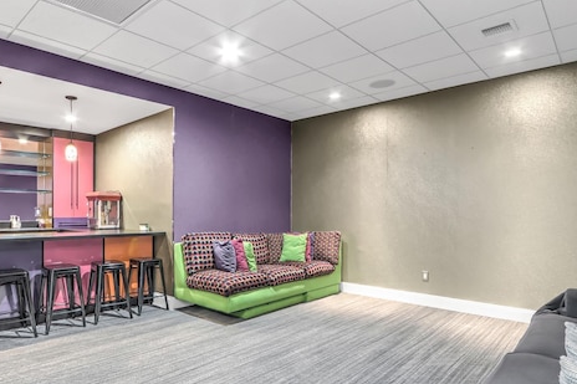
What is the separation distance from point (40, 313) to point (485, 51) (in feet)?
18.5

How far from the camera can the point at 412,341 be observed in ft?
12.8

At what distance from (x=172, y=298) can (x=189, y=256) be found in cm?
67

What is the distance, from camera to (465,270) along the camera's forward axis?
5.19m

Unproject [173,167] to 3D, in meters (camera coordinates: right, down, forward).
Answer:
(-1.56, -0.33, 5.04)

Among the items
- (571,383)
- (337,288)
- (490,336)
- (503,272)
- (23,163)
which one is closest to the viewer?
(571,383)

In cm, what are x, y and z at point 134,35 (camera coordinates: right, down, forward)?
(-146, -148, 357)

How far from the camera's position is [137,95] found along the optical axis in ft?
15.5

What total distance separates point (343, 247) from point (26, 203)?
837 cm

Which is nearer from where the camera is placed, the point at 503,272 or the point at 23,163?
the point at 503,272

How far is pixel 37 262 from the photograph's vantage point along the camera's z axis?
4.09m

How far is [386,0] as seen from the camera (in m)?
3.22

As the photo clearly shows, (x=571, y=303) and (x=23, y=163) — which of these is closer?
(x=571, y=303)

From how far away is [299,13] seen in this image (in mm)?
3337

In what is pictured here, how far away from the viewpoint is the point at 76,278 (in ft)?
14.1

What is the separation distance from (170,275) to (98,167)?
2.90 m

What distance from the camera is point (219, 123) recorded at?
227 inches

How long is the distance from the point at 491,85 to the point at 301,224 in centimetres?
345

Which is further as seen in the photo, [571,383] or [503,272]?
[503,272]

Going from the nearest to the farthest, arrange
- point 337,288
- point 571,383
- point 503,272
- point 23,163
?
point 571,383, point 503,272, point 337,288, point 23,163

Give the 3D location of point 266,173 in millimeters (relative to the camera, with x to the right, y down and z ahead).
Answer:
(-393, -308, 6562)

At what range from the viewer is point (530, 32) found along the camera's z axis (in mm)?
3900

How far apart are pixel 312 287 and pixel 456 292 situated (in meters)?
1.88
